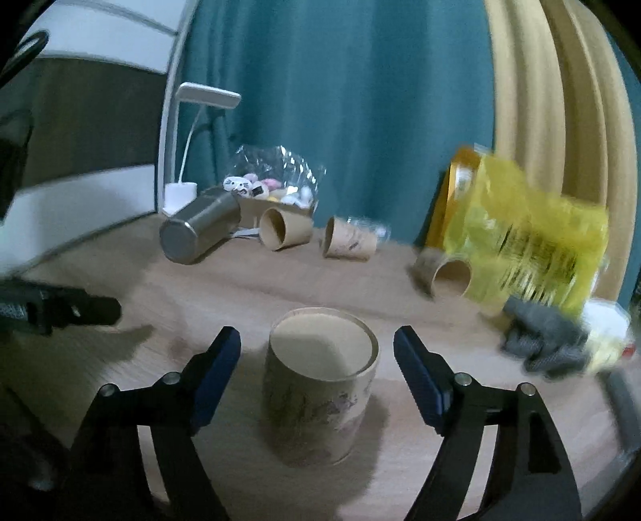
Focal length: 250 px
please estimate depth for the spot at (x=483, y=392)
Tell me briefly.
Answer:
Around 62 mm.
The spot at (x=388, y=402) or the spot at (x=369, y=62), farther from camera? Answer in a sentence.
Answer:
The spot at (x=369, y=62) is farther.
the spot at (x=243, y=457) or the spot at (x=345, y=72) nearer to camera
Tell me briefly.
Answer:
the spot at (x=243, y=457)
Let me know the depth of the spot at (x=470, y=140). Answer in a sentence.
Answer:
The camera is 449 mm from the spot at (x=470, y=140).
From the spot at (x=483, y=392), how far is the spot at (x=369, y=62)? Tell me briefly.
Answer:
Roughly 633 mm.
